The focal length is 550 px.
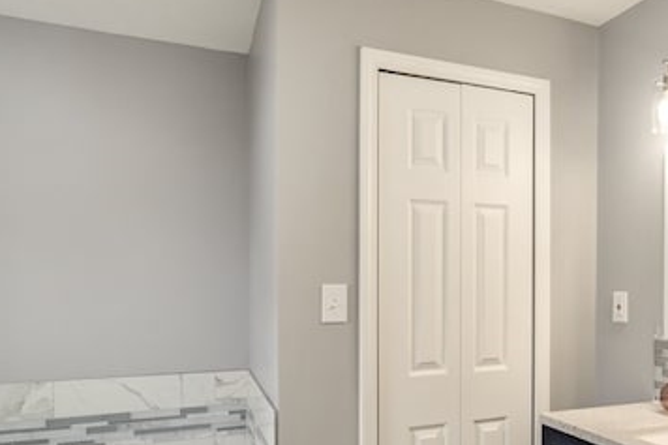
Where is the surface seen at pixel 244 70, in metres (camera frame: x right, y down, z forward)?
(-0.40, -0.71, 2.82)

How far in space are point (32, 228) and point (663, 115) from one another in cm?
250

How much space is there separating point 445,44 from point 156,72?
138 centimetres

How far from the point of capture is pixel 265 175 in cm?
211

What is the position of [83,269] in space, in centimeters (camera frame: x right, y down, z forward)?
(-105, 22, 258)

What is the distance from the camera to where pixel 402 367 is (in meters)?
1.89

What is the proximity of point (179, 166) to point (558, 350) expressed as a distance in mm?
1879

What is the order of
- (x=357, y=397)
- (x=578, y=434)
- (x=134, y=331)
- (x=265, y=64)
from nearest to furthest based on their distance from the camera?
(x=578, y=434) < (x=357, y=397) < (x=265, y=64) < (x=134, y=331)

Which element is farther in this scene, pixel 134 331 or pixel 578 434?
pixel 134 331

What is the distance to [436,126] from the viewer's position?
6.56ft

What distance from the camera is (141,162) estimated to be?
2.69m

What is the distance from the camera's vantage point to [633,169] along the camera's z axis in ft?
6.43

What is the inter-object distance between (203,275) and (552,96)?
1739 mm

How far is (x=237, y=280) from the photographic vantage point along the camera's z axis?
8.93ft

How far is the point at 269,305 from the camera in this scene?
1.97 meters

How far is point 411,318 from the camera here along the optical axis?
6.28 feet

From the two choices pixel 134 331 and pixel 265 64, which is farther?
pixel 134 331

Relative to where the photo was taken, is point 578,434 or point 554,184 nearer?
point 578,434

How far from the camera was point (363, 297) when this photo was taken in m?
1.86

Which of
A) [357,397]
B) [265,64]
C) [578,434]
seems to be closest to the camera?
[578,434]

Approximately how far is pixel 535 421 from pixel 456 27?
1532 millimetres

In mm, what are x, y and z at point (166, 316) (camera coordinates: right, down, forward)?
(-742, 440, 2631)

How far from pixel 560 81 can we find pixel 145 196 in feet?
6.12
